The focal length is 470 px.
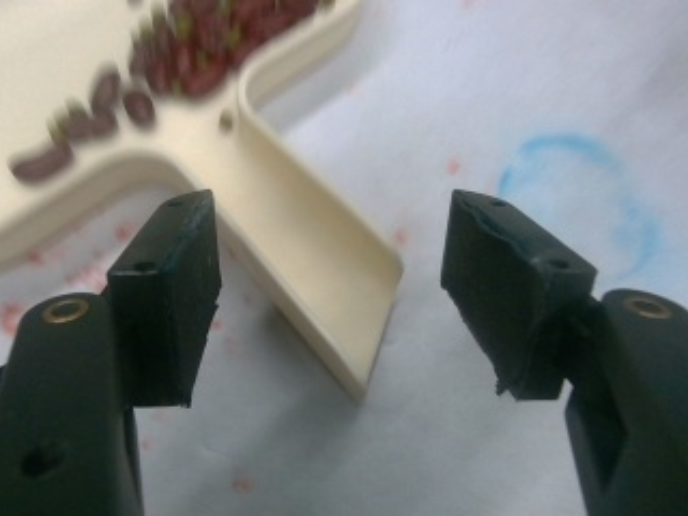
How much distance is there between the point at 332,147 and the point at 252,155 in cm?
2.4

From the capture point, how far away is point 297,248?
5.09 inches

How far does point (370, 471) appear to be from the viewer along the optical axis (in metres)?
0.110

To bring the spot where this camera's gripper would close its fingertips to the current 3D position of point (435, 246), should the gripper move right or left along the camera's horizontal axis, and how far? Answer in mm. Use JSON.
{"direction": "right", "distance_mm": 29}

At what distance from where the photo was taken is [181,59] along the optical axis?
0.469 feet

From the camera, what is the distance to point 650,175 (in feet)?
0.486

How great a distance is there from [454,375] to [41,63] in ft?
0.523

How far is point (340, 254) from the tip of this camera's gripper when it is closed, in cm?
2.2

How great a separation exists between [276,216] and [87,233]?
0.053 metres

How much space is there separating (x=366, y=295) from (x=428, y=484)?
0.048m

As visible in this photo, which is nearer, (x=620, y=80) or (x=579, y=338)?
(x=579, y=338)

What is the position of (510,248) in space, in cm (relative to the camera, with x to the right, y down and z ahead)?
(2.8, -0.2, 8.1)

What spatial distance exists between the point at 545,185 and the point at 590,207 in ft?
0.046

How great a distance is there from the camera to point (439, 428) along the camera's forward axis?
116 mm

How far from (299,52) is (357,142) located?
0.124 ft

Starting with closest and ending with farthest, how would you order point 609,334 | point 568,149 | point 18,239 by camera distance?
1. point 609,334
2. point 18,239
3. point 568,149

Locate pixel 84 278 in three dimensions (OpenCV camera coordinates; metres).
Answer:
(-0.070, 0.006, 0.121)

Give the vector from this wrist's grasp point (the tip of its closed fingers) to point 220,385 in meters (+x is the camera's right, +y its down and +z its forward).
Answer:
(-0.027, 0.037, 0.007)

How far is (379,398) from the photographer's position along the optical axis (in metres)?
0.117

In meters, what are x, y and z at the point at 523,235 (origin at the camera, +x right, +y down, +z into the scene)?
(0.031, -0.004, 0.083)

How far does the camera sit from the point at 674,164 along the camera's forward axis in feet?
0.493

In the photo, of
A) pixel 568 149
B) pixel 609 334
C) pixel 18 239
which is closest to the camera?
pixel 609 334

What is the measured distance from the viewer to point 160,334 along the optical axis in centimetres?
6.1

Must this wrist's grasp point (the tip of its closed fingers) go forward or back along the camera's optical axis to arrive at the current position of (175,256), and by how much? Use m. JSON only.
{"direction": "back", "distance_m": 0.044}

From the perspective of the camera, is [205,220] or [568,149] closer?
[205,220]

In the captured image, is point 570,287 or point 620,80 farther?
point 620,80

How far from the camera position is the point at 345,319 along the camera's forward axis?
0.403ft
